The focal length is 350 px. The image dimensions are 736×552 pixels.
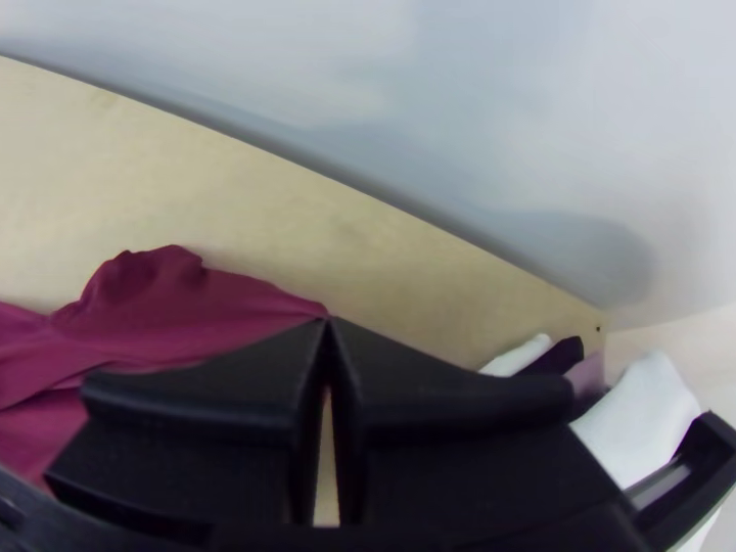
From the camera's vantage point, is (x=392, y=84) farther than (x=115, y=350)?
Yes

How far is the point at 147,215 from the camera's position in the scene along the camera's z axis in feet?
0.829

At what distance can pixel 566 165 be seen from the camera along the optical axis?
0.264 meters

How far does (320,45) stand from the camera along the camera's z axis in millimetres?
227

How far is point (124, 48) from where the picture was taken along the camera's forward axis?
0.255 metres

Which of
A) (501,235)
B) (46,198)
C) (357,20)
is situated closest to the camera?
(357,20)

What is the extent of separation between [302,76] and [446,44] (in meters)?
0.130

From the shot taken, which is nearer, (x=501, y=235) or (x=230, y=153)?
(x=230, y=153)

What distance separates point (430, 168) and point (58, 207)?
0.370 meters

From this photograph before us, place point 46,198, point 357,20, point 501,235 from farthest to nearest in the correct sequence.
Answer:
point 501,235 > point 46,198 > point 357,20

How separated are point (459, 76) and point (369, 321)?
20.0 centimetres

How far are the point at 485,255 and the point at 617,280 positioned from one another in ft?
0.868

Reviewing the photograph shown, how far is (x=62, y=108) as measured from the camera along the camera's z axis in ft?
0.807

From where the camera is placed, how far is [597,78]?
0.175 m

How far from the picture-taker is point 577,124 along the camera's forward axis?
220mm

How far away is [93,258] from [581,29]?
1.331ft

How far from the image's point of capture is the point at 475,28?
0.179 m

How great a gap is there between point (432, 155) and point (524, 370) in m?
0.208

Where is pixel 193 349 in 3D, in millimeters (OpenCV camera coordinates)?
(-124, 56, 230)

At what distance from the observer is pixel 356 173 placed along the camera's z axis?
14.77 inches

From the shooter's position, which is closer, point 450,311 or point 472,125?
point 472,125

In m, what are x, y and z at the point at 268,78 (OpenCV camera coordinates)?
(-0.088, -0.179, 0.273)

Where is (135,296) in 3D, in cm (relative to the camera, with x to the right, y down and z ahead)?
(-17.8, 2.1, 22.9)
